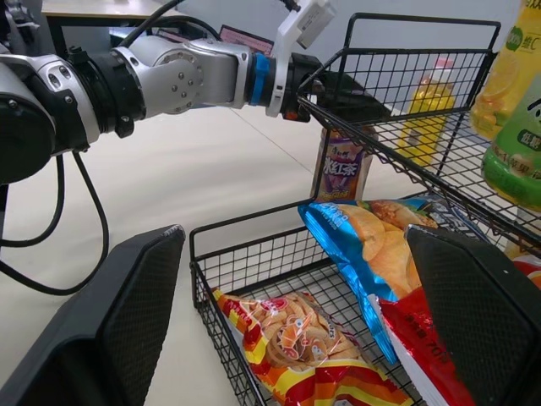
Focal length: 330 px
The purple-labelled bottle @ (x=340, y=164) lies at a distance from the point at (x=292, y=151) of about 0.222 meters.
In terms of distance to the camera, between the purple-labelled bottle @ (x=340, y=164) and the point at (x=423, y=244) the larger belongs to the purple-labelled bottle @ (x=340, y=164).
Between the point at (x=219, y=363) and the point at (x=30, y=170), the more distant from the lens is the point at (x=219, y=363).
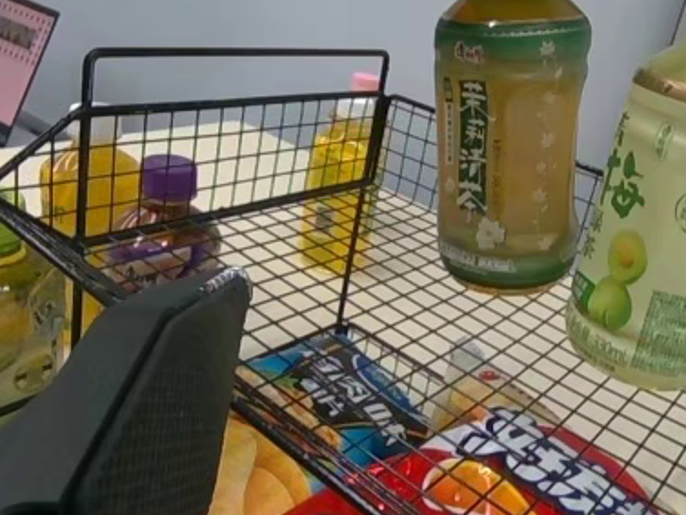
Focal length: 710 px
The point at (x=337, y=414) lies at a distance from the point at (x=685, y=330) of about 0.163 meters.
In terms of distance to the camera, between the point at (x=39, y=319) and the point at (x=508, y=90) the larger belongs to the point at (x=39, y=319).
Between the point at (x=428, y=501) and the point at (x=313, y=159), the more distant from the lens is the point at (x=313, y=159).
